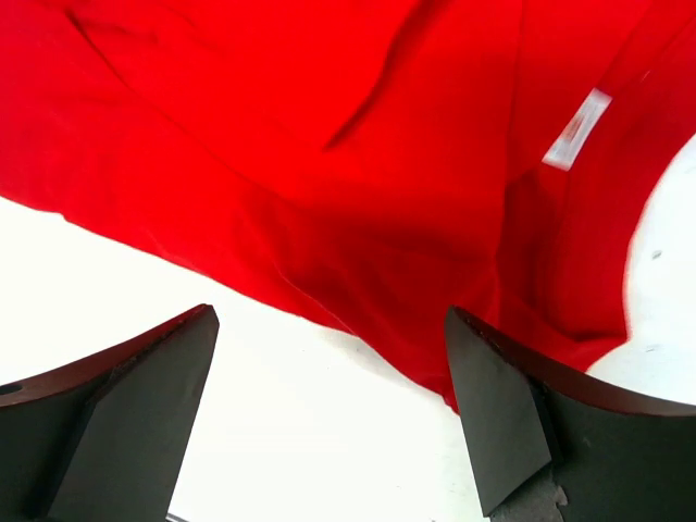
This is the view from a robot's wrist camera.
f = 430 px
1. How far must the fingertips go to be at the red cloth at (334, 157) (centimeters)? No need to be exact.
7
2. How far sideways must you move the gripper to be aligned with the small white label (centimeters)? No need to be exact.
right 8
3. Find the depth of the small white label. Measure in centimeters. No need to be exact.
15
